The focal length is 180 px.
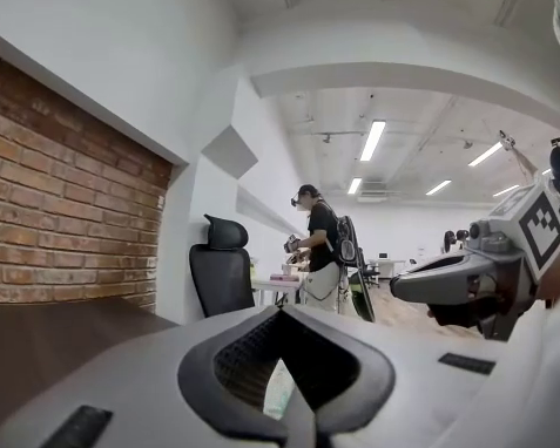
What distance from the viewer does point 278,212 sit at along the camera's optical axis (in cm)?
247.9

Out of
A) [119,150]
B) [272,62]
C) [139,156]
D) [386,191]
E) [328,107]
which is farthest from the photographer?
[386,191]

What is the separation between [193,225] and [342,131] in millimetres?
3151

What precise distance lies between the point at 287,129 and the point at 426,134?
2.708 m

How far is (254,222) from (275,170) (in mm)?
789

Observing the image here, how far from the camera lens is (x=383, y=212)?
4.652m

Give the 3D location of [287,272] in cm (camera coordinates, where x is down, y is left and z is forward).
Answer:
(50.2, -7.2, 179.2)

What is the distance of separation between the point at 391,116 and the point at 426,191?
2922 mm

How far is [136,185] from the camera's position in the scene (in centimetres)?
69.0

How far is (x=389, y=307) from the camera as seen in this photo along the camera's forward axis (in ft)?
9.912

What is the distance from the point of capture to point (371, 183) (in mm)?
4664

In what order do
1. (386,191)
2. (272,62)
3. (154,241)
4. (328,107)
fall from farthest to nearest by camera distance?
(386,191), (328,107), (272,62), (154,241)

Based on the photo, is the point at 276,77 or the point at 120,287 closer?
the point at 120,287

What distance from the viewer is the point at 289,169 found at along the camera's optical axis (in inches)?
124.12

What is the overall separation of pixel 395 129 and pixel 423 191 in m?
2.536

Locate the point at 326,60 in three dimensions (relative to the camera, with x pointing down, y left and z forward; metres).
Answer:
(-1.075, -0.314, 0.883)

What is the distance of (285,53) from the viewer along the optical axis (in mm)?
971

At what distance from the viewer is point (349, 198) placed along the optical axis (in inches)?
195.58

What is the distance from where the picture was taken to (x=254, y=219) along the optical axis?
2.092 meters

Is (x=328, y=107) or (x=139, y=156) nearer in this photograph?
(x=139, y=156)

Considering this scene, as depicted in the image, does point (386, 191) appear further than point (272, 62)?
Yes

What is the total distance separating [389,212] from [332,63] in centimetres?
470.8

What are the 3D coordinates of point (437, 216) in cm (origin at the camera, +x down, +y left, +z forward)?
(-17.2, -458.4, 419.0)
